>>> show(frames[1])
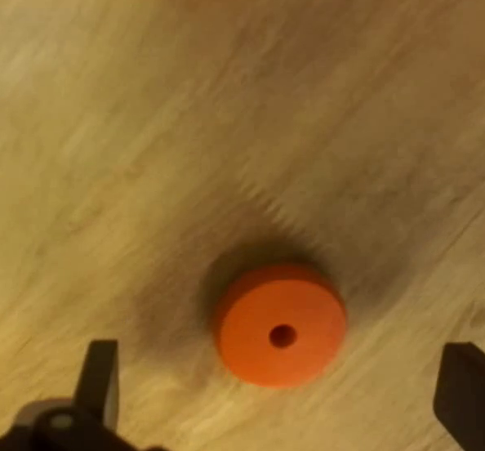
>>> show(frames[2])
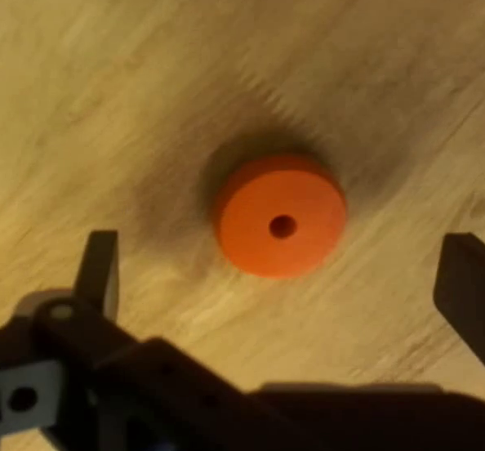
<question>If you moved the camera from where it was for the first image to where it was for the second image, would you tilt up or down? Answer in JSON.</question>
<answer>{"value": "down"}</answer>
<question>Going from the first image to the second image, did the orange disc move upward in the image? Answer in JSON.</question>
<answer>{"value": "yes"}</answer>
